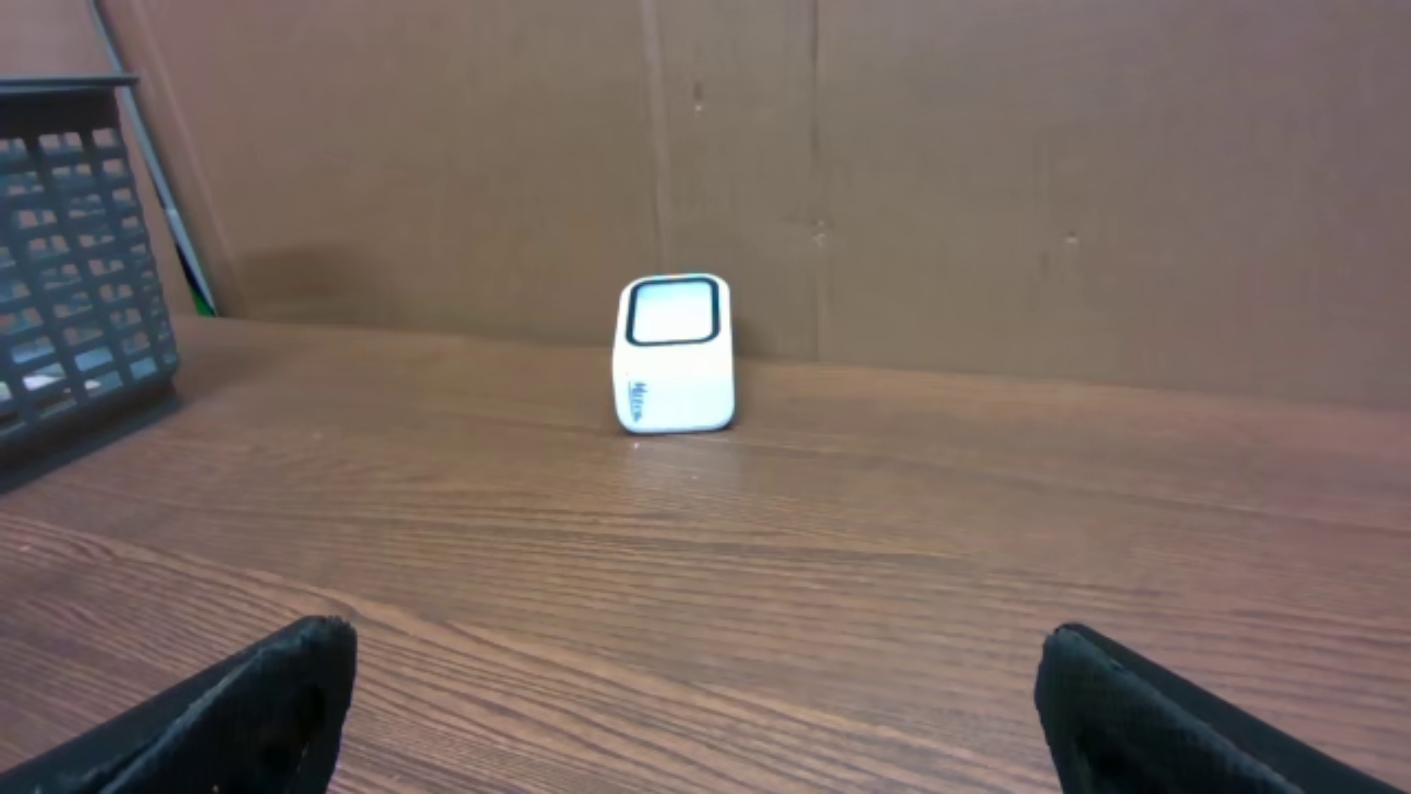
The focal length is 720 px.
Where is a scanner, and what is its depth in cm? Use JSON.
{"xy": [677, 356], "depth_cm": 52.5}
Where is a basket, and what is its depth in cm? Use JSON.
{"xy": [78, 245], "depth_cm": 54.9}
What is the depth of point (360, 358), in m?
0.748
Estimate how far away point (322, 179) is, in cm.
79.7
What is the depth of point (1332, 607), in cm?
33.6
